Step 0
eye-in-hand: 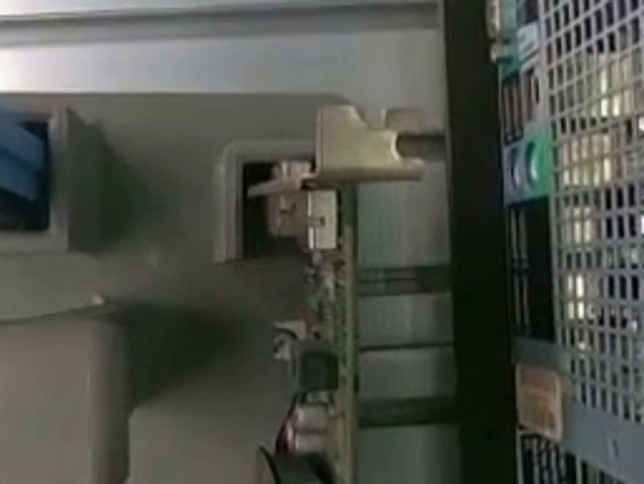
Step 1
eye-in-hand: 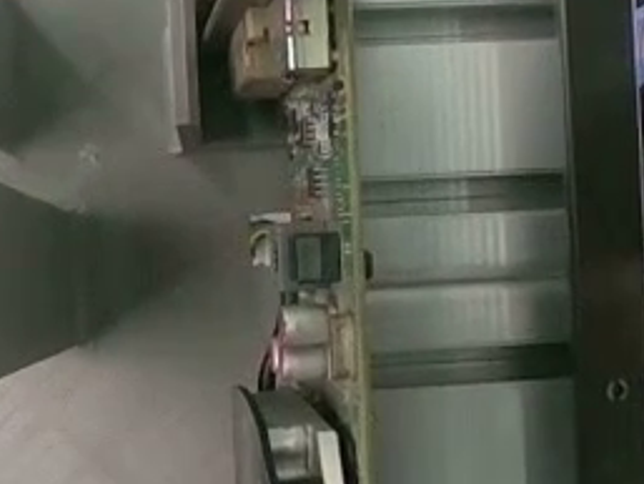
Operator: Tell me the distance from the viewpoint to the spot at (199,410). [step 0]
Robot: 28.8 centimetres
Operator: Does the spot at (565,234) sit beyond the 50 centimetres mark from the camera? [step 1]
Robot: nope
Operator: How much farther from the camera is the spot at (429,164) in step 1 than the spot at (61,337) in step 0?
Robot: 8.0 centimetres
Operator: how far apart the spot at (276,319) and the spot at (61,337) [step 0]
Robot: 14.2 centimetres
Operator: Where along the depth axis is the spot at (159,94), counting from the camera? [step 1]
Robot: 22.0 centimetres
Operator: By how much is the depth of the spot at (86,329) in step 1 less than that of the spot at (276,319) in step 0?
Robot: 7.5 centimetres
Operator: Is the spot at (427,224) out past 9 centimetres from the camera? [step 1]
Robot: yep
